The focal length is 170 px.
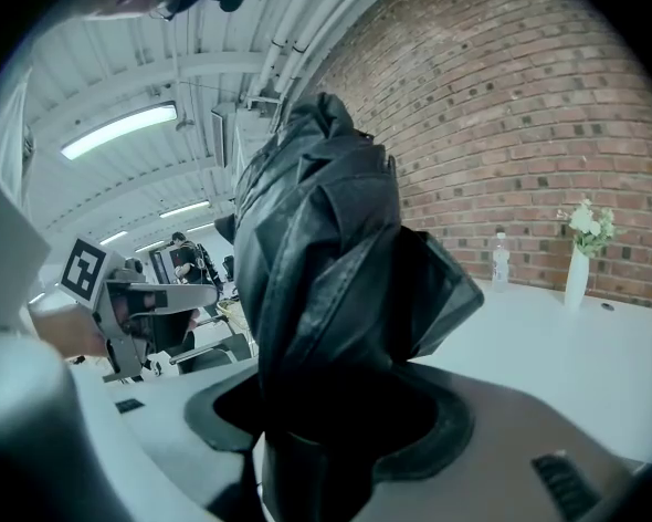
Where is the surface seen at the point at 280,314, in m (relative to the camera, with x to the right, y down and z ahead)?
(-0.019, 0.022, 0.066)

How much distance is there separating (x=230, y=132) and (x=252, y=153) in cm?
111.8

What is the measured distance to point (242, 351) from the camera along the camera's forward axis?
3.262ft

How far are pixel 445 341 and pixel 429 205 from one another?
0.654m

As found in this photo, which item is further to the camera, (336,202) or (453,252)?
(453,252)

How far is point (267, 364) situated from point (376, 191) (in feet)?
0.318

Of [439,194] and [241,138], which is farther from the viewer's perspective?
[241,138]

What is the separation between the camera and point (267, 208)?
78 mm

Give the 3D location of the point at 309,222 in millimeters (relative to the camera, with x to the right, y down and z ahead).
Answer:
(-7, -16, 68)

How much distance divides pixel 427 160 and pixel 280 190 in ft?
2.975

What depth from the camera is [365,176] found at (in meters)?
0.077

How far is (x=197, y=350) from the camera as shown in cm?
72.9

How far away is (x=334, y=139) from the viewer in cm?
7.9

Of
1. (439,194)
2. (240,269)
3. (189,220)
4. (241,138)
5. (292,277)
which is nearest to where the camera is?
(292,277)

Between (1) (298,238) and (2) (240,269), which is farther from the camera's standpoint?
(2) (240,269)

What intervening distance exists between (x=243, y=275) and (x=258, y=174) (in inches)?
2.34

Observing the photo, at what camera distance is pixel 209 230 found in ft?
14.776

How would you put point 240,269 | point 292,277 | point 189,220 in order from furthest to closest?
point 189,220
point 240,269
point 292,277

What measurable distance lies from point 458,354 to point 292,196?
0.487 meters

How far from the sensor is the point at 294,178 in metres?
0.077

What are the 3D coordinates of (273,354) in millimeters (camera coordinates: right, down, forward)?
(-23, 41, 66)

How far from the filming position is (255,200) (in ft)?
0.283

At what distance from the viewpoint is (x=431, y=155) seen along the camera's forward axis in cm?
64.9
